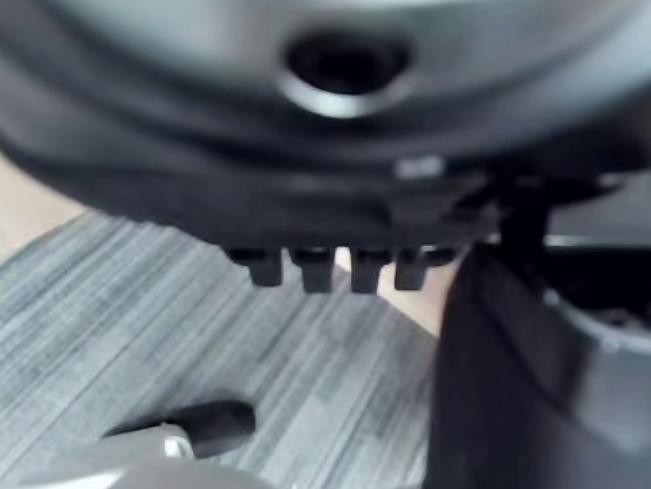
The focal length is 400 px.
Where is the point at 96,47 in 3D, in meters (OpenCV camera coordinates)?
(-0.024, -0.020, 0.046)

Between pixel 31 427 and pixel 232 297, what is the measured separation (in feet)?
0.971

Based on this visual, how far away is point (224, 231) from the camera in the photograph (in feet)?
0.238

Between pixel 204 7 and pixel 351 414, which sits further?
pixel 351 414

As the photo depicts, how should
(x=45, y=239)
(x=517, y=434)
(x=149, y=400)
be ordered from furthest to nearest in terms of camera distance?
1. (x=45, y=239)
2. (x=149, y=400)
3. (x=517, y=434)

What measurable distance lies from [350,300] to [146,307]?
325mm

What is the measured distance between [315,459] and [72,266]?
44.5cm

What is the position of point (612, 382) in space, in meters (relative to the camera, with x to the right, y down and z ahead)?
(0.027, 0.013, 0.036)

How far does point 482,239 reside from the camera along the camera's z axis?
61 mm

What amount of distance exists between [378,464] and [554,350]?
0.644 m

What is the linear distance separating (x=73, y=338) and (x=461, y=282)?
0.612 m

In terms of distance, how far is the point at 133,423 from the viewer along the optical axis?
20.25 inches

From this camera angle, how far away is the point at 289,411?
58.2 cm

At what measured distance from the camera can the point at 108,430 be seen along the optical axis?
1.650 feet

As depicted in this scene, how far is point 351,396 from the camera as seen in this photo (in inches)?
24.46

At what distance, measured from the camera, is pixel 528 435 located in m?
0.041

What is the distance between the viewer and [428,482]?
0.189 ft

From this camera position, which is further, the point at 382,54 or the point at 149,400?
the point at 149,400

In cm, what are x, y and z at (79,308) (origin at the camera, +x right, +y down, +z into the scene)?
(-33.8, 9.1, 56.0)

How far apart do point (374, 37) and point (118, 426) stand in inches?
23.53

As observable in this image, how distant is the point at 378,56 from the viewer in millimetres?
45

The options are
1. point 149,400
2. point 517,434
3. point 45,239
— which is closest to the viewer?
point 517,434

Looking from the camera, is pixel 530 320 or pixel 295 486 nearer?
pixel 530 320
